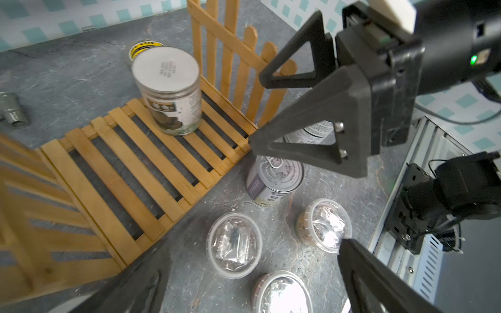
Please report the distance between the fingertips and the white-lidded jar at x=166, y=70. No need to be exact.
Something like 239 mm.
